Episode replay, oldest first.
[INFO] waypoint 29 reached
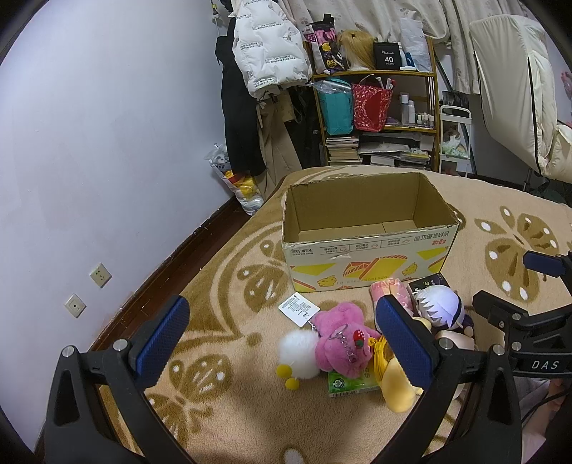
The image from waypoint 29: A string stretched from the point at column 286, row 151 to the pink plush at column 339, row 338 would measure forty-five inches.
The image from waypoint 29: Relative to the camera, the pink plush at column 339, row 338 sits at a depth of eight inches.
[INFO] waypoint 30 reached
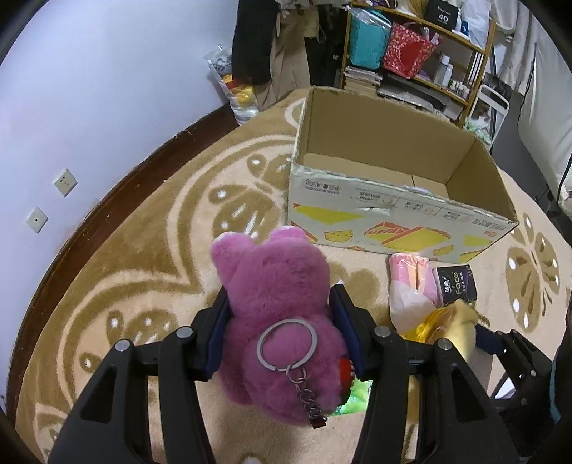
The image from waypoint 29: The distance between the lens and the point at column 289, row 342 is nine inches.
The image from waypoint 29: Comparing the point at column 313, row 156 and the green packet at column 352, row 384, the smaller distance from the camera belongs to the green packet at column 352, row 384.
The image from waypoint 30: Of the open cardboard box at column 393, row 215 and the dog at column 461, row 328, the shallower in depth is the dog.
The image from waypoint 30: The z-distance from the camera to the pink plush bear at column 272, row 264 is four inches.
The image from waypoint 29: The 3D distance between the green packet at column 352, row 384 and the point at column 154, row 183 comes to forty-four inches.
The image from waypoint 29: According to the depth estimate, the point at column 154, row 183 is thirty-seven inches from the camera.
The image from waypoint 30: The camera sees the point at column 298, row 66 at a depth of thirty-four inches.
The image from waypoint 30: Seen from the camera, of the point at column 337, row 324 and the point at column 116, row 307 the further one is the point at column 116, row 307.
